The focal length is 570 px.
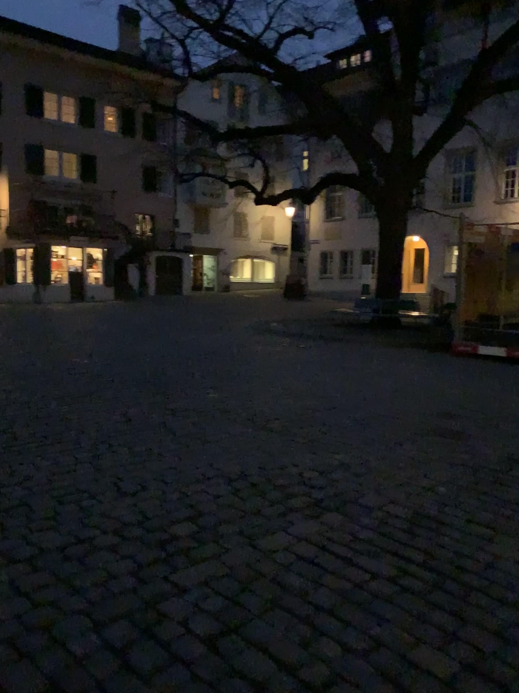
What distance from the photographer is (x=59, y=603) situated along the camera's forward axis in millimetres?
2326

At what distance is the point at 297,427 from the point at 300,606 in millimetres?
2640

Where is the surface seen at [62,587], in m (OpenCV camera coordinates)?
(-0.84, 1.06, 2.44)

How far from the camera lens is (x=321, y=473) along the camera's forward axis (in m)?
3.89

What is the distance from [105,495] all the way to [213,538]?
844 mm

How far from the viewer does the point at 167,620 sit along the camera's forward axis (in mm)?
2242

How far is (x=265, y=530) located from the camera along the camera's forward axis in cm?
303

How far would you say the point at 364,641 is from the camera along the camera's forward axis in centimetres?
213

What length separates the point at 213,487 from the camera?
3.61 metres

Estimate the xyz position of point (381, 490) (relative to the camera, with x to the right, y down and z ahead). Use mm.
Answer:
(778, 956, 3629)

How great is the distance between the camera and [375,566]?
106 inches

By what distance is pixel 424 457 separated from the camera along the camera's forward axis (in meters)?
4.29

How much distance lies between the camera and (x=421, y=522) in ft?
10.4

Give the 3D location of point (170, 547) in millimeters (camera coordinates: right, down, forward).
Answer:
(-433, 1021, 2816)

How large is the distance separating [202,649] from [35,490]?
1.81 m
